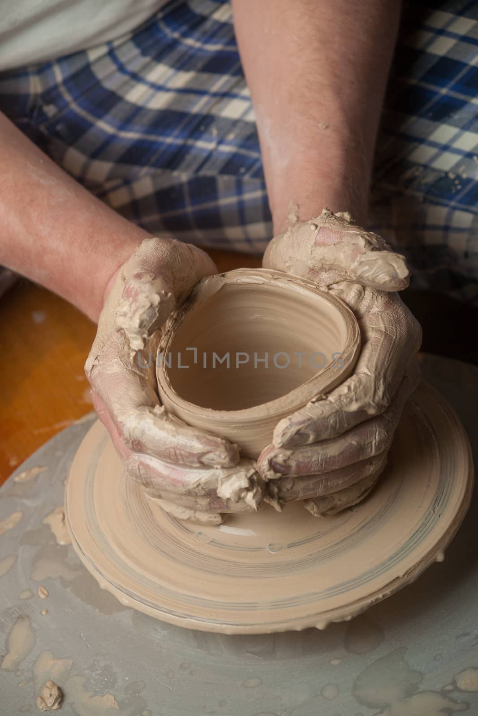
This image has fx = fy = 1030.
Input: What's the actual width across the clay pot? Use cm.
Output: About 12.6cm
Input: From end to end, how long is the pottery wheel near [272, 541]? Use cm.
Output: About 21.9cm
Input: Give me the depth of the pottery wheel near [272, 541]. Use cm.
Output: About 58.3cm
